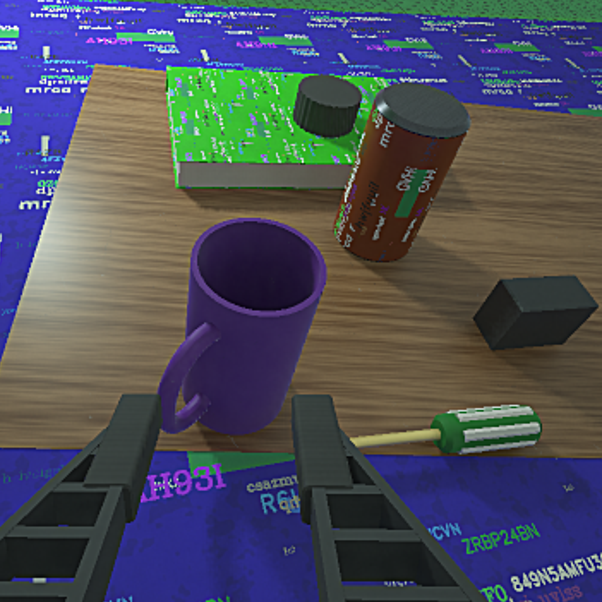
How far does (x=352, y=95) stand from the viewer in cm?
48.9

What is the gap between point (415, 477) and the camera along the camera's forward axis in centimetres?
32.2

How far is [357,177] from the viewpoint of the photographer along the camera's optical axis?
0.395 metres

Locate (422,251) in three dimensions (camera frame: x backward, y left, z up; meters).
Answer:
(-0.457, -0.100, 0.042)

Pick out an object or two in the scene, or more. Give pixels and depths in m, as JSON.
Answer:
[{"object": "book", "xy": [254, 131], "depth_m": 0.477}, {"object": "cap", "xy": [326, 105], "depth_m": 0.469}, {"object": "block", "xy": [534, 311], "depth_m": 0.368}, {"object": "screwdriver", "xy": [470, 431], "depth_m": 0.323}, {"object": "mug", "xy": [242, 338], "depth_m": 0.243}, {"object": "can", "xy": [398, 168], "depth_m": 0.367}]

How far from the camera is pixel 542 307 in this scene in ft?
1.216

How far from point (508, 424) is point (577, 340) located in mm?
132

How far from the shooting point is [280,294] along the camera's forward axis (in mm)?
304

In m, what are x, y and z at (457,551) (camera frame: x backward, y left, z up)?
(-0.299, -0.083, -0.134)

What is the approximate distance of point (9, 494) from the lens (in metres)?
0.265

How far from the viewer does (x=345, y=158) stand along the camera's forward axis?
47.6 cm

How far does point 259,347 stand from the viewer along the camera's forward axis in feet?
0.815
